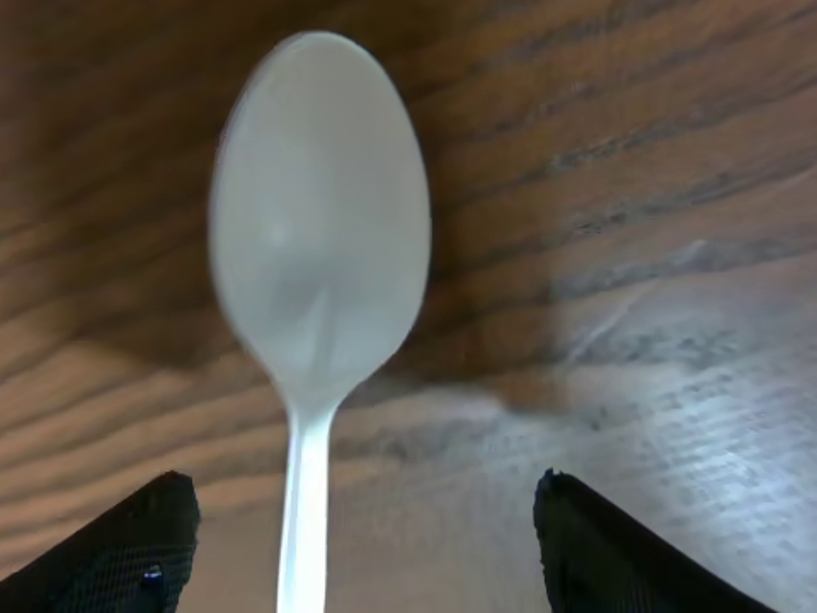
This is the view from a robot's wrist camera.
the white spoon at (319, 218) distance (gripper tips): 4.9 cm
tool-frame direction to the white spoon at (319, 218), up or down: up
